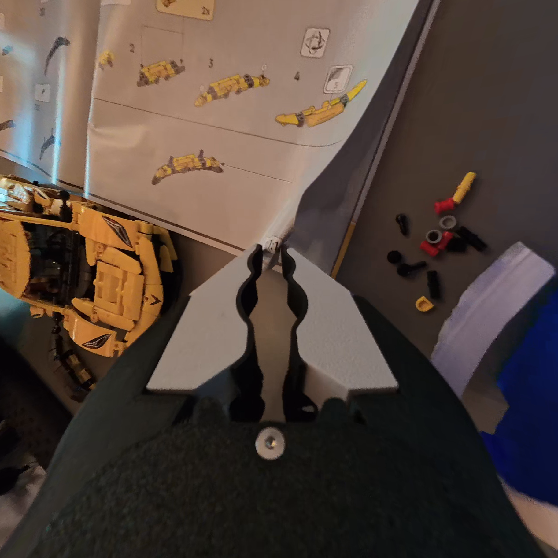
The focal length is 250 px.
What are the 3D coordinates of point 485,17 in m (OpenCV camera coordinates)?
(0.104, -0.133, 0.123)

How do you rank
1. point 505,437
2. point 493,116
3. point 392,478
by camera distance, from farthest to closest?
1. point 493,116
2. point 505,437
3. point 392,478

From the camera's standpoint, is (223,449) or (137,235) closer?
(223,449)

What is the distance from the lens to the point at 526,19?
11.8cm

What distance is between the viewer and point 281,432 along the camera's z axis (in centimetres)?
5.2

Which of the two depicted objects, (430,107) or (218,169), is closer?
(430,107)

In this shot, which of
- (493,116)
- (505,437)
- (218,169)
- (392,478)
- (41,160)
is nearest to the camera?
(392,478)

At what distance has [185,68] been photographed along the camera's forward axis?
0.602 feet

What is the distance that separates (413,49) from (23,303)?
1.695 feet

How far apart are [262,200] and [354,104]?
3.27 inches

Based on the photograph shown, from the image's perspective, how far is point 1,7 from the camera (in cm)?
27.4

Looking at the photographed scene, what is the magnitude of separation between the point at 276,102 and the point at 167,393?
187mm

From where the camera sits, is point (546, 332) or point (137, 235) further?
point (137, 235)

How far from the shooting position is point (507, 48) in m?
0.12

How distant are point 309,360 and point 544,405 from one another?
94 millimetres

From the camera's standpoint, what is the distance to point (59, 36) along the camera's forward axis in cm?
22.5

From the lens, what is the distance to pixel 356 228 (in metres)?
0.16

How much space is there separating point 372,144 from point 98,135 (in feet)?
0.80

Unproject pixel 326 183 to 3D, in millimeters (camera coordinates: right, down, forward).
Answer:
(29, -61, 156)

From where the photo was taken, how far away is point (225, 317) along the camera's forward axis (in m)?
0.09

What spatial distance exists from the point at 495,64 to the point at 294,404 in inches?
9.40

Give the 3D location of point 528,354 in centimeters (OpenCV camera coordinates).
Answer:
(12.0, 3.6, 12.2)

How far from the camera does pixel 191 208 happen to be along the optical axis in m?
0.20
